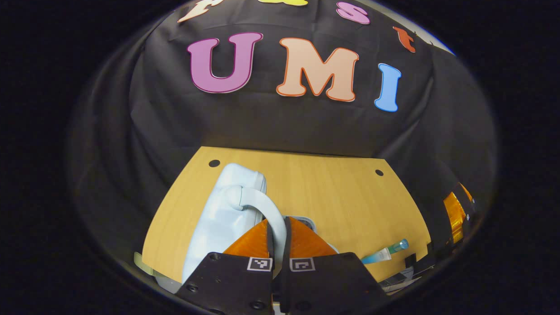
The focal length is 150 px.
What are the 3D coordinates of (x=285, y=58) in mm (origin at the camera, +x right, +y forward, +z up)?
(20, 408, 409)

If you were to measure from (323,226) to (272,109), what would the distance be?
0.521 meters

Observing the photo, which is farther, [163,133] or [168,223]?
[163,133]

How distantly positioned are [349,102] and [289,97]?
0.850ft

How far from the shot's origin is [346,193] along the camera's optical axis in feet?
1.681

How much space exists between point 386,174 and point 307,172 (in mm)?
446

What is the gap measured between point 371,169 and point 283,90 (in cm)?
60.8

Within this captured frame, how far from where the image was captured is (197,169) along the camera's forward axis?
22.32 inches

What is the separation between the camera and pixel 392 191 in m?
0.513

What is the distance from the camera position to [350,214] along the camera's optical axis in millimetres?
429

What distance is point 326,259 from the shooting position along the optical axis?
61 millimetres

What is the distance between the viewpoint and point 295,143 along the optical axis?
0.671 meters

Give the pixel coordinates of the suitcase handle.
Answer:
[264, 208]

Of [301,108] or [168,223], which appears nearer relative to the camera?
[168,223]

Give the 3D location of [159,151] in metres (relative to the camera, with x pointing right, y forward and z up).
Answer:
(-0.728, 0.643, 0.042)

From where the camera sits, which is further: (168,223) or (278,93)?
(278,93)

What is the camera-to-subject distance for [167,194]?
42.9 centimetres

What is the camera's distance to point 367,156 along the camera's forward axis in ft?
2.407

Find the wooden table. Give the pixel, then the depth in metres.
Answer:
(327, 197), 0.495 metres
